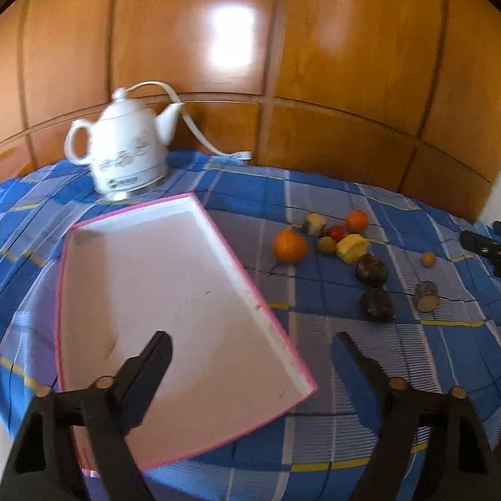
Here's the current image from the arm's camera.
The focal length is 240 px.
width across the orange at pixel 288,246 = 4.0 cm.
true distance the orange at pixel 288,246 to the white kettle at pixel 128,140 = 29.9 cm.
